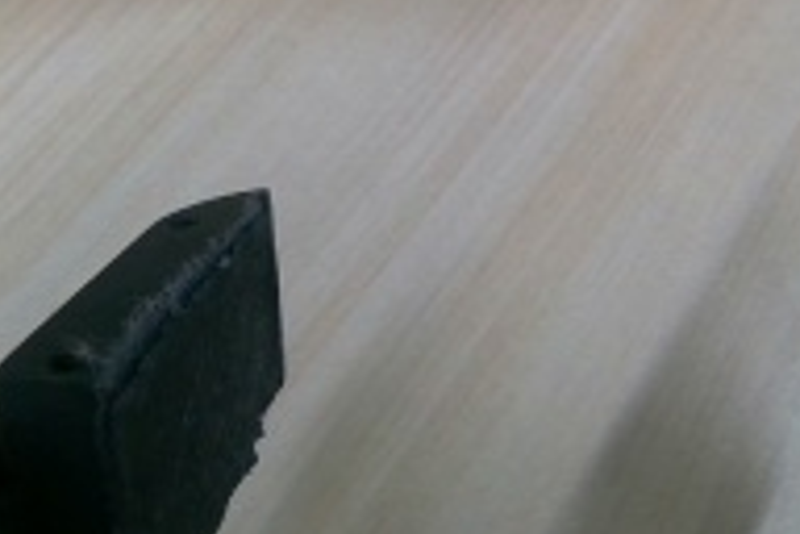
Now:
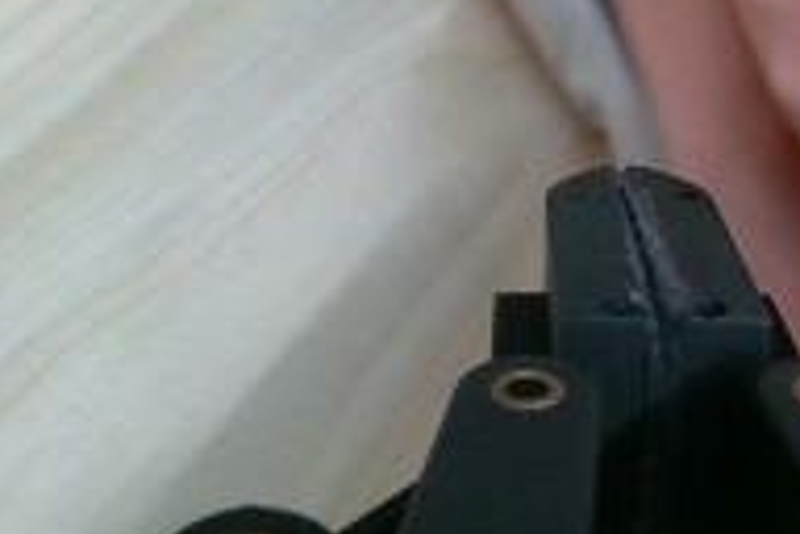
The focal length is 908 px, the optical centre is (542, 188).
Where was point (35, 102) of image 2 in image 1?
out of view
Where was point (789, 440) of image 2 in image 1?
on the gripper
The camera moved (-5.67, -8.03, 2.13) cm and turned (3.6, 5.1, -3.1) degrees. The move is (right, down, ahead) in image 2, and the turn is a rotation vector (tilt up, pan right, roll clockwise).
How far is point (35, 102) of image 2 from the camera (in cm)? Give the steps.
In image 1: out of view, so can't triangulate
Depth by eye ~ 13.6 cm
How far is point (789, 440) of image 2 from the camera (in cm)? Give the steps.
In image 1: it moves with the camera, so can't triangulate
Depth by eye ~ 6.6 cm
